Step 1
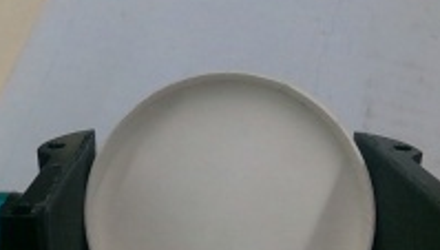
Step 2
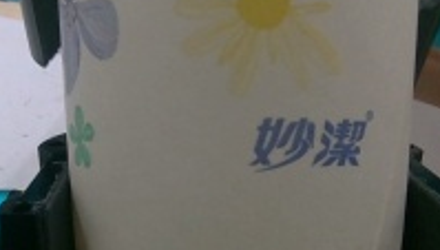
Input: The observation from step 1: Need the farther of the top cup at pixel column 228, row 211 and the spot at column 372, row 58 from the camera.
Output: the spot at column 372, row 58
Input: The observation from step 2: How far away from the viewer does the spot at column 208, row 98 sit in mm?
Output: 69 mm
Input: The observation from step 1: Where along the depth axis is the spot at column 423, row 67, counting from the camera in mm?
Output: 351 mm
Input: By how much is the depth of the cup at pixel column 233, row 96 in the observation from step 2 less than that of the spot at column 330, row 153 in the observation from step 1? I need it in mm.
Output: 29 mm
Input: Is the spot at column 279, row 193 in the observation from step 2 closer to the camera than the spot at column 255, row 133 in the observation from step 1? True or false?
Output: true
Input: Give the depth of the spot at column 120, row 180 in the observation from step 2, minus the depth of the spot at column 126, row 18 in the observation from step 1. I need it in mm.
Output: -276 mm
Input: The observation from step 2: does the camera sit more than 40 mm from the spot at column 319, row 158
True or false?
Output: true
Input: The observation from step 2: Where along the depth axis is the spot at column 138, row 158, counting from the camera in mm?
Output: 71 mm
